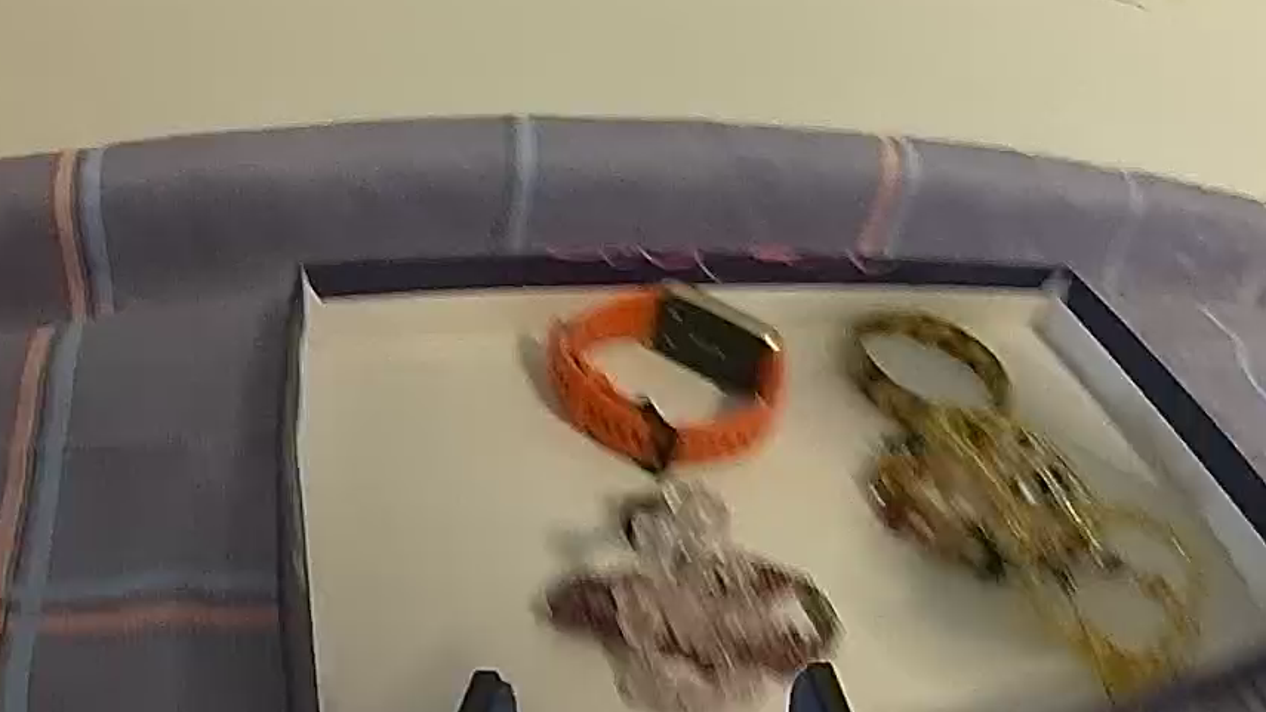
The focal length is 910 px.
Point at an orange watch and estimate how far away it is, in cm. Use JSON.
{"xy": [678, 320], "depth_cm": 28.6}
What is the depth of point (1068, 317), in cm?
34.4
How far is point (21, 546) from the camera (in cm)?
19.4
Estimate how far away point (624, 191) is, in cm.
34.2
